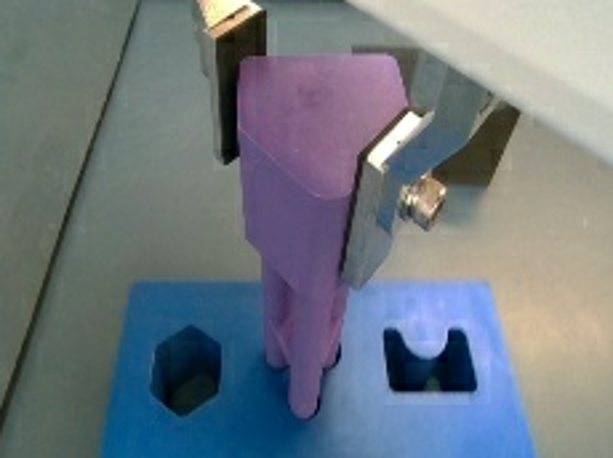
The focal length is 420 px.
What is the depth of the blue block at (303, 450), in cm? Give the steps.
Physical size ≈ 22.2 cm
Edge pixels: (105, 450), (531, 450)
Apparent size = 531 − 105 = 426 px
Depth = focal length × physical size / apparent size = 420 × 22.2 / 426 = 21.9 cm
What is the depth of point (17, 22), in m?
0.347
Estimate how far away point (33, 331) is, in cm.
31.0
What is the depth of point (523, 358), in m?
0.291
